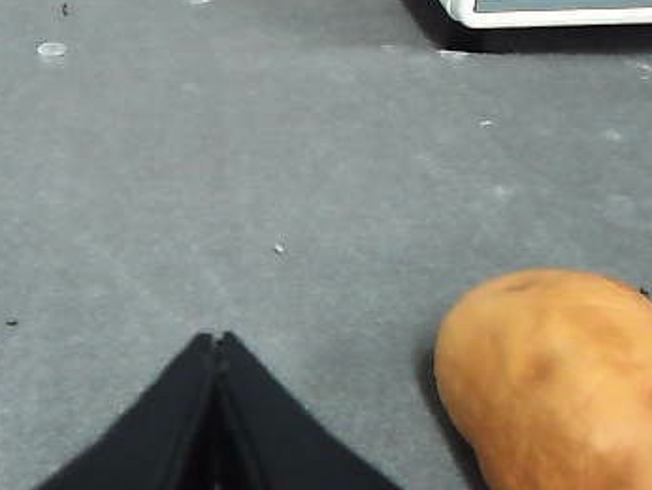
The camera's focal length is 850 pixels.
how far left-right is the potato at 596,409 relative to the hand Right 8.3 cm
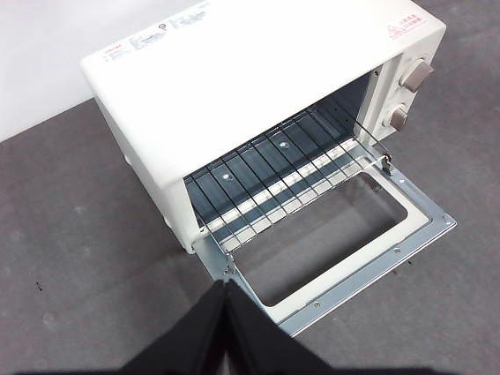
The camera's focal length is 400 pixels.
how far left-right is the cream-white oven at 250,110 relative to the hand Right 2.5 cm
